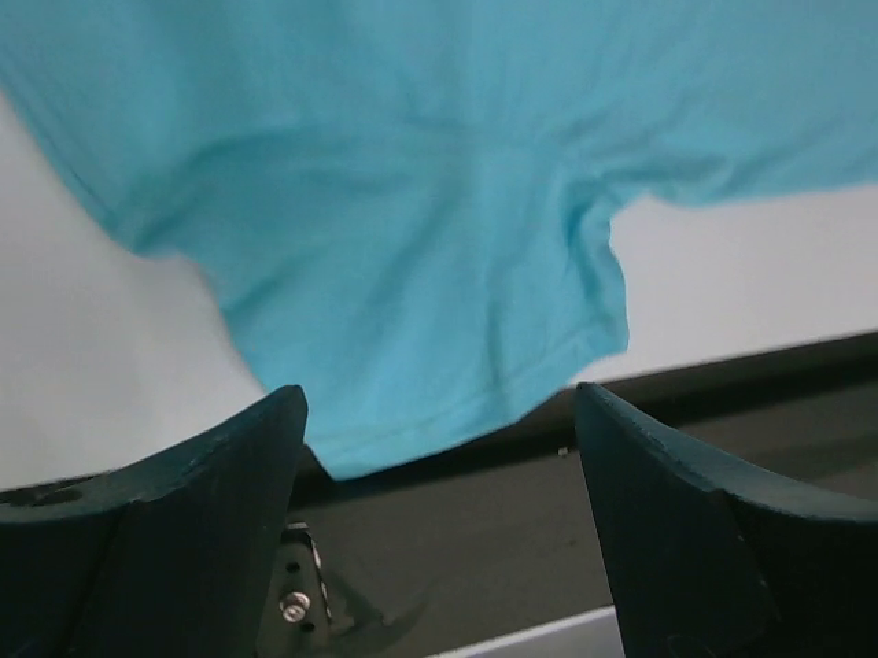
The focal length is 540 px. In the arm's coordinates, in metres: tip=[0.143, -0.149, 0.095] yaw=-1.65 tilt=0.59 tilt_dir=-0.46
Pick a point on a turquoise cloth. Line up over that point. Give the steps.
Turquoise cloth: pixel (391, 178)
Spot straight below the gripper: (385, 300)
Gap right in the image ≈ 0.004 m
Gap up in the image ≈ 0.050 m
Image right, in the arm's axes = (cos(yaw), sin(yaw)) = (cos(-1.65), sin(-1.65)) = (-0.079, -0.997)
Image up, in the arm's axes = (-sin(yaw), cos(yaw)) = (0.997, -0.079)
Move = gap right × image right + gap up × image up = 0.004 × (-0.079, -0.997) + 0.050 × (0.997, -0.079) = (0.050, -0.008) m
Goal = tip + move = (0.143, -0.149) + (0.050, -0.008) = (0.193, -0.157) m
Length of the move = √(0.050² + (-0.008)²) = 0.051 m
Lined up before the move (within 0.02 m)? 0.051 ≥ 0.02, so no
